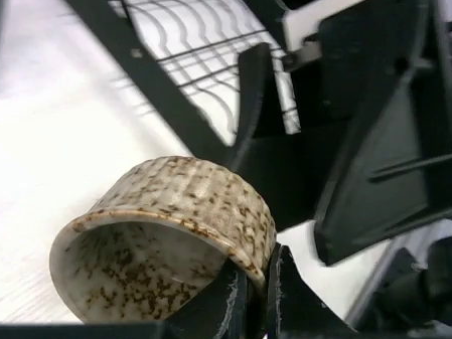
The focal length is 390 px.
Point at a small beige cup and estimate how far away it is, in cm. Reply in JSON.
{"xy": [154, 241], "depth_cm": 15.3}
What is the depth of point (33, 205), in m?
0.322
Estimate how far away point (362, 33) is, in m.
0.177
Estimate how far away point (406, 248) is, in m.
0.595
